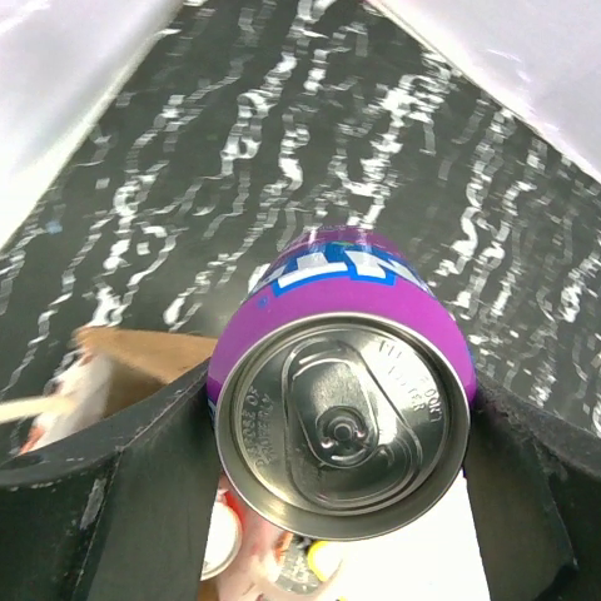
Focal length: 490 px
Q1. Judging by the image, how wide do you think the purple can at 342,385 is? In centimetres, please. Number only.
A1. 6.3

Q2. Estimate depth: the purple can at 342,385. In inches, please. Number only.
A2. 4.0

